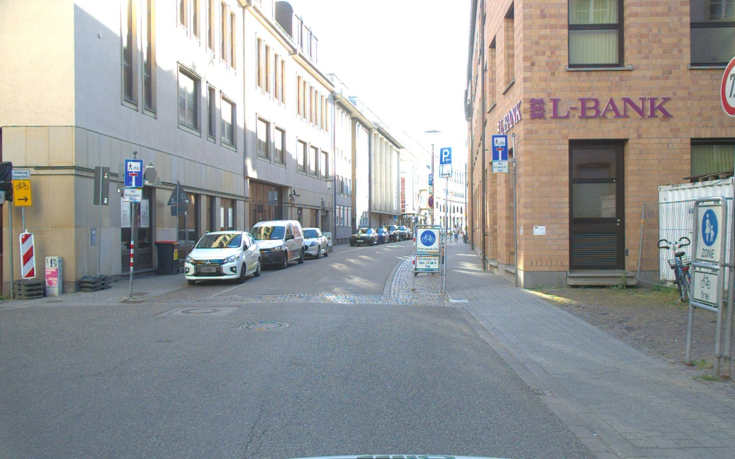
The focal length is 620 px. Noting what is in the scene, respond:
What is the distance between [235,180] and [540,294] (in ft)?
60.6

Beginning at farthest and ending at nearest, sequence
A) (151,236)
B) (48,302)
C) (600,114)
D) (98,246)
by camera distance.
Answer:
(151,236) → (98,246) → (600,114) → (48,302)

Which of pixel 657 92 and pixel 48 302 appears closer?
pixel 48 302

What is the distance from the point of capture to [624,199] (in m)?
15.7

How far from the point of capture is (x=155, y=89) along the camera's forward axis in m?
20.3

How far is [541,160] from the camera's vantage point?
1548 cm

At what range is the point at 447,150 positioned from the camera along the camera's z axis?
51.2 feet

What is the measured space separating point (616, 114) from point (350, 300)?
8032 mm

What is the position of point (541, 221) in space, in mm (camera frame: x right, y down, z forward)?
(4208, -95, 15482)

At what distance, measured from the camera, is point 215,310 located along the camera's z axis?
11.5 m

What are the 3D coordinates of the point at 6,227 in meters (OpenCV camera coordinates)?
(-9.22, 0.03, 15.53)

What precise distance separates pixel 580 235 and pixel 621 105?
3.24 m

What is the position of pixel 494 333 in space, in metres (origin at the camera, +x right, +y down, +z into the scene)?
(1.83, 1.55, 9.31)

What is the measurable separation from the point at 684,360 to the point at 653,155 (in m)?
9.51

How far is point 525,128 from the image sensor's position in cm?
1546

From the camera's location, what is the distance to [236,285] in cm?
1745

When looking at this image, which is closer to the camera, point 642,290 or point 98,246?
point 642,290

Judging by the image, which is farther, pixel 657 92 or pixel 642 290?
pixel 657 92

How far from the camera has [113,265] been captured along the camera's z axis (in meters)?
17.4

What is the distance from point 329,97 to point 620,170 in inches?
1402

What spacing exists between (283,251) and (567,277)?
1130 cm

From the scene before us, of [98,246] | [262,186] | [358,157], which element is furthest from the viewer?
[358,157]

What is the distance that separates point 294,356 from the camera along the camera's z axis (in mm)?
7296
